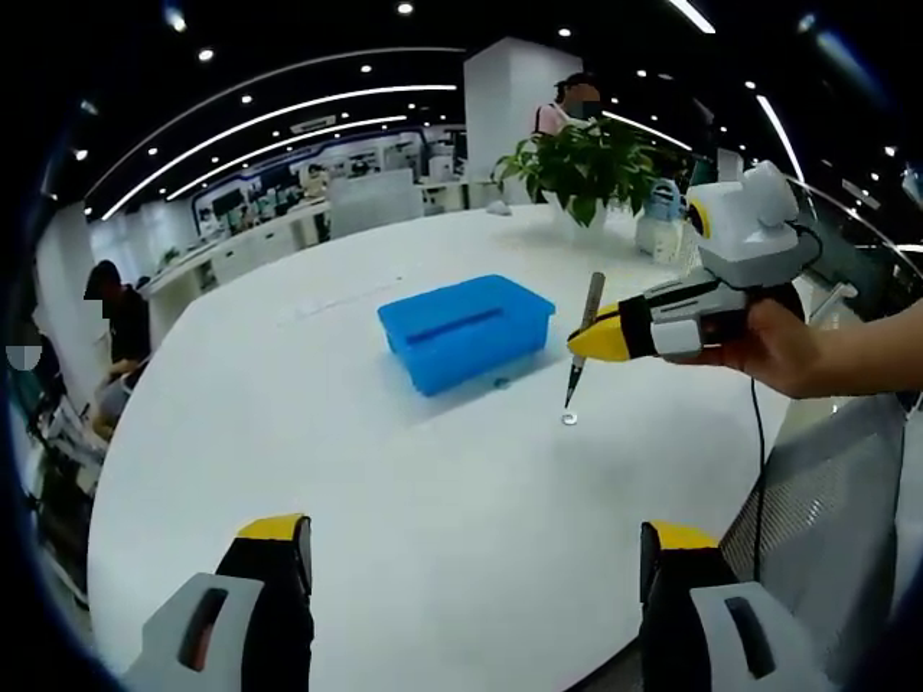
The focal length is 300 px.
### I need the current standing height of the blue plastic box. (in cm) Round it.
5 cm

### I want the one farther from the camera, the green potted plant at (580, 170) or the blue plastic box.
the green potted plant

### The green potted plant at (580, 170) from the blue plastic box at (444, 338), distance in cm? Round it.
45 cm

